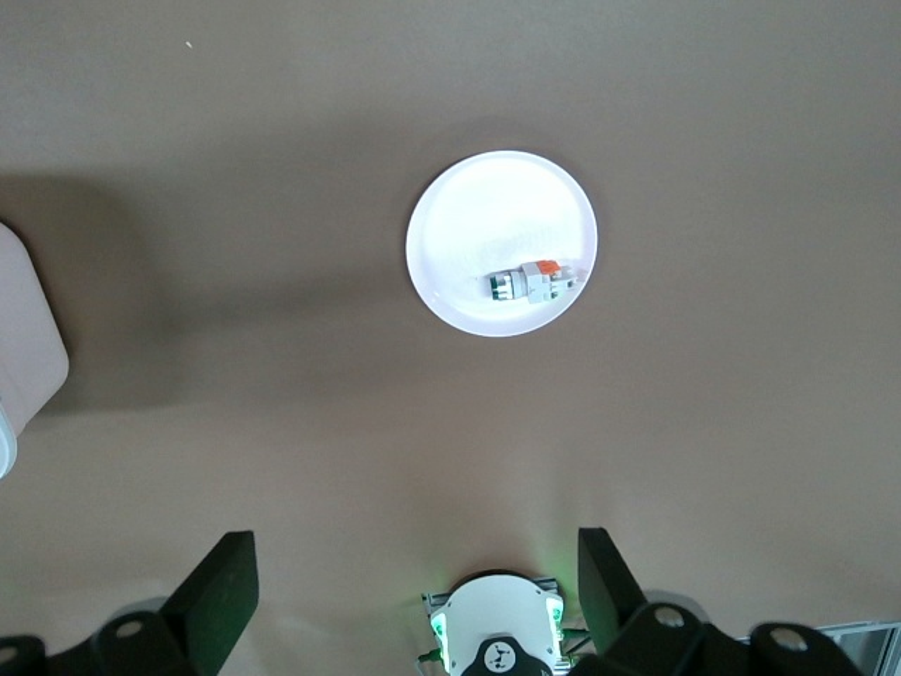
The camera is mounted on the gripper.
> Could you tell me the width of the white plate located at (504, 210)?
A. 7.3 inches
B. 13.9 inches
A
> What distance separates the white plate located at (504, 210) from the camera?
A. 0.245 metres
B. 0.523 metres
B
